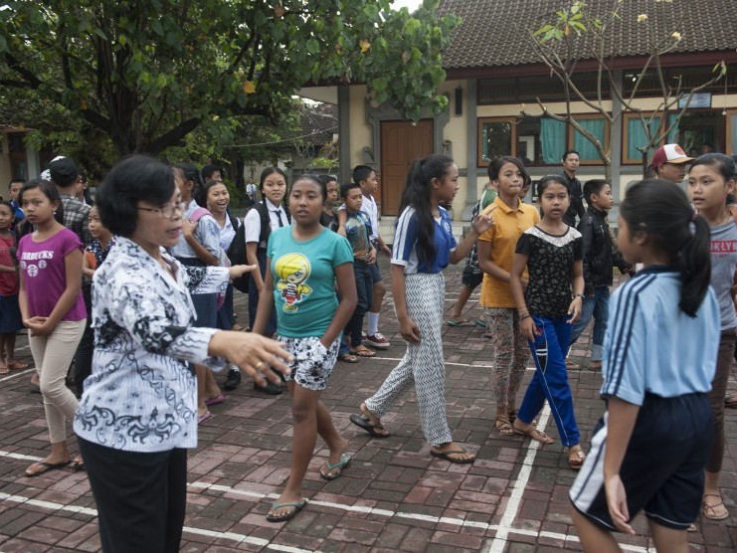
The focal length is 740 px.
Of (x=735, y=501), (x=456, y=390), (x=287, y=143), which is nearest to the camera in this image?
(x=735, y=501)

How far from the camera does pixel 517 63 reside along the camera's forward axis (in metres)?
17.5

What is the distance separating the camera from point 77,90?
8.89 m

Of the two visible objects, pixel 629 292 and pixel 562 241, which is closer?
pixel 629 292

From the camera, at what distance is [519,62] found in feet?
57.2

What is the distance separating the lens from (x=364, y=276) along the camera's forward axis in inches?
293

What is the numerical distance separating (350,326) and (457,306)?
182cm

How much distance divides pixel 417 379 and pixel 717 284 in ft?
5.92

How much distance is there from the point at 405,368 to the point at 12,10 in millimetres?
5253

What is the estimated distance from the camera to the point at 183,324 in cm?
251

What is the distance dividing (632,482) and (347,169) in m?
18.1

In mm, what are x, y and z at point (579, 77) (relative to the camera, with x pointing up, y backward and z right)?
(4770, -17765, 5043)

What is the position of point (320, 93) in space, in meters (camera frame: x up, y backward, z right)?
(4.93, -20.02, -1.29)

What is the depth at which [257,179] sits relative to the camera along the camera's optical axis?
3793cm

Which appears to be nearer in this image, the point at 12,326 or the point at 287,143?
the point at 12,326

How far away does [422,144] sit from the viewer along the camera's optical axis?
1963cm

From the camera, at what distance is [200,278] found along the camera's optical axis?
356 cm

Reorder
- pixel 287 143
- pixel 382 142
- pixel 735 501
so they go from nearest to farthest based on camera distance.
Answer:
1. pixel 735 501
2. pixel 382 142
3. pixel 287 143

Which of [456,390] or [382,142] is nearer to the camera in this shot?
[456,390]

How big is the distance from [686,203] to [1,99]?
12.4 m

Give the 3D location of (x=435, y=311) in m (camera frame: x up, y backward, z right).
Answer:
(-0.22, -4.59, 0.41)

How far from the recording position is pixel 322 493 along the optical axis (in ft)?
14.0

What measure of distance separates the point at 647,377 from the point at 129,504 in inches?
70.1
